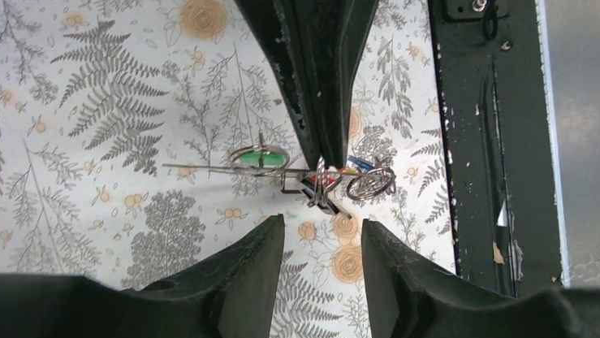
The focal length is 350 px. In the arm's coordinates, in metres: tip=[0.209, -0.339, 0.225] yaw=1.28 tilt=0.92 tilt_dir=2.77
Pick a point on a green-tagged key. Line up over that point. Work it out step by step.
Green-tagged key: pixel (274, 158)
Spot straight below the gripper: (302, 212)
Offset right in the image: about -0.029 m
Offset up in the image: about 0.055 m
Image right, in the arm's axes = (cos(yaw), sin(yaw)) = (cos(1.28), sin(1.28)) = (0.287, 0.958)
Image up, in the arm's axes = (-sin(yaw), cos(yaw)) = (-0.958, 0.287)
Move = offset right * image right + offset up * image up = -0.029 * (0.287, 0.958) + 0.055 * (-0.958, 0.287) = (-0.061, -0.012) m
Goal = tip + move = (0.209, -0.339) + (-0.061, -0.012) = (0.148, -0.351) m
Length of the move = sqrt((-0.061)^2 + (-0.012)^2) = 0.062 m
Lined up to begin with (within 0.02 m)? 0.062 >= 0.02, so no
